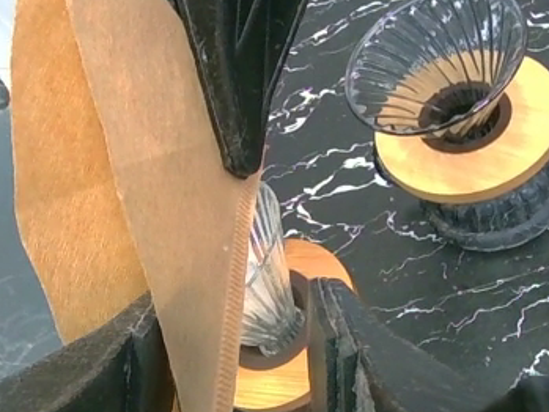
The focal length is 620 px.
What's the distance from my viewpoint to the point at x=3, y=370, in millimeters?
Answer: Somewhere near 615mm.
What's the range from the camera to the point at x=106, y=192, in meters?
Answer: About 0.131m.
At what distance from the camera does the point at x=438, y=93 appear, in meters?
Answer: The camera is 0.418m from the point at x=438, y=93.
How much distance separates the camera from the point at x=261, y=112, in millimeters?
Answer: Its depth is about 197mm.
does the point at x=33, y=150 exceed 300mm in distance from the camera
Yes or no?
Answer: no
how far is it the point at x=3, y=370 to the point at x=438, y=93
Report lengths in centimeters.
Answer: Estimated: 49.2cm.
